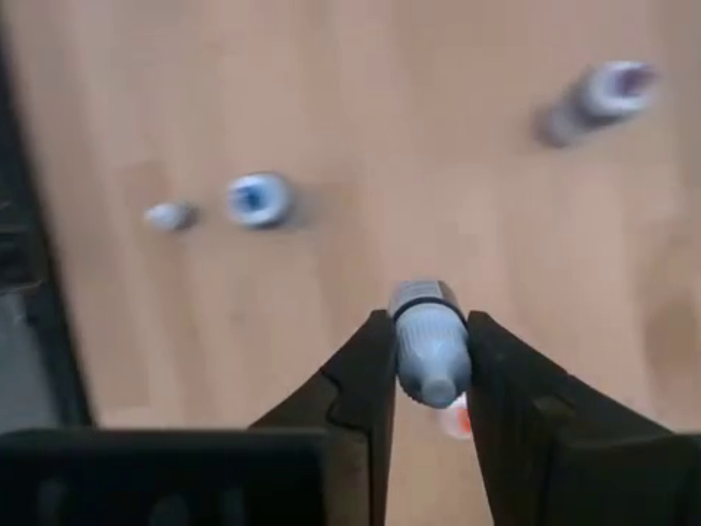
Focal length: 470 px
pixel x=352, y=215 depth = 356 millimeters
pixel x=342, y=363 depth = 79 millimeters
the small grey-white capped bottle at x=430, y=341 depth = 91 millimeters
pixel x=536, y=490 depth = 65 millimeters
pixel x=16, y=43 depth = 367 millimeters
